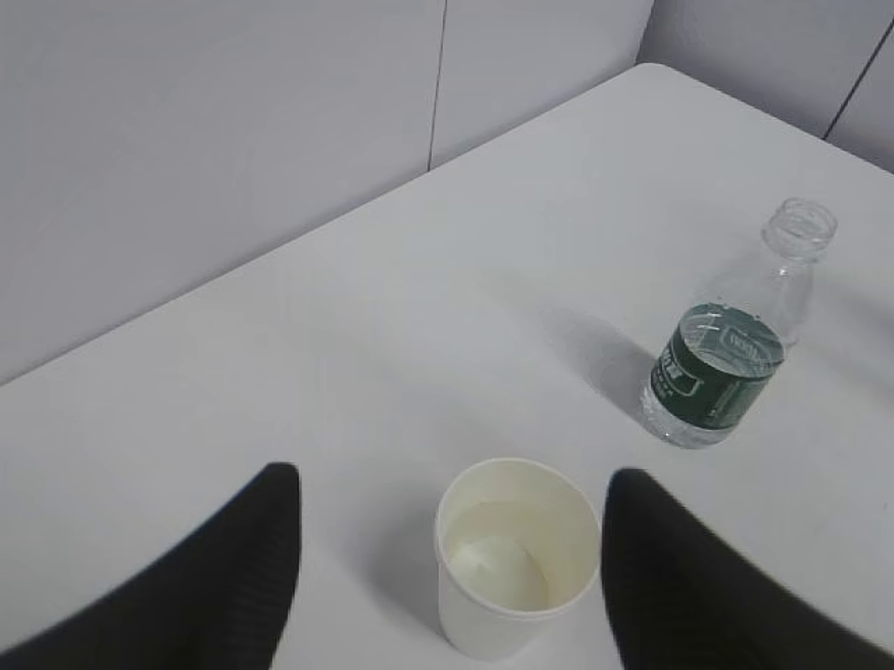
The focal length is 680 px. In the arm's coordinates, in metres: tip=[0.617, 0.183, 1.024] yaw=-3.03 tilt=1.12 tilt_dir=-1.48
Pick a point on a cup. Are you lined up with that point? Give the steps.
Cup: at (517, 572)
Spot straight below the gripper: below the image
Offset right in the image ≈ 0.045 m
Offset up in the image ≈ 0.090 m
Image right, in the arm's axes = (cos(yaw), sin(yaw)) = (cos(-3.03), sin(-3.03)) = (-0.994, -0.111)
Image up, in the arm's axes = (-sin(yaw), cos(yaw)) = (0.111, -0.994)
Move = offset right * image right + offset up * image up = 0.045 * (-0.994, -0.111) + 0.090 * (0.111, -0.994) = (-0.035, -0.094) m
Goal = tip + move = (0.617, 0.183) + (-0.035, -0.094) = (0.582, 0.089) m
Distance to move = sqrt((-0.035)^2 + (-0.094)^2) = 0.100 m
Lined up (within 0.02 m)? 0.100 >= 0.02, so no
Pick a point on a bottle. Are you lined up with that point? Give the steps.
Bottle: at (727, 351)
Spot straight below the gripper: below the image
Offset right in the image ≈ 0.168 m
Offset up in the image ≈ 0.200 m
Image right, in the arm's axes = (cos(yaw), sin(yaw)) = (cos(-3.03), sin(-3.03)) = (-0.994, -0.111)
Image up, in the arm's axes = (-sin(yaw), cos(yaw)) = (0.111, -0.994)
Move = offset right * image right + offset up * image up = 0.168 * (-0.994, -0.111) + 0.200 * (0.111, -0.994) = (-0.145, -0.217) m
Goal = tip + move = (0.617, 0.183) + (-0.145, -0.217) = (0.472, -0.034) m
Distance to move = sqrt((-0.145)^2 + (-0.217)^2) = 0.261 m
Lined up (within 0.02 m)? 0.261 >= 0.02, so no
